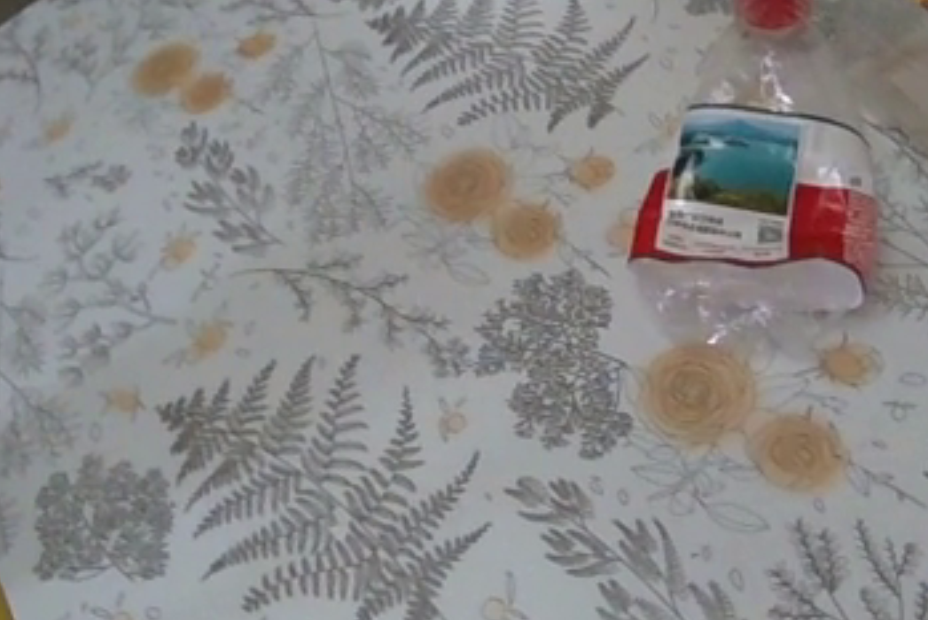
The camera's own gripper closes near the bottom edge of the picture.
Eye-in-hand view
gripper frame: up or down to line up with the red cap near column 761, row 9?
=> down
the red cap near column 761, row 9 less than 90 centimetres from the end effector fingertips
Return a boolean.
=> true
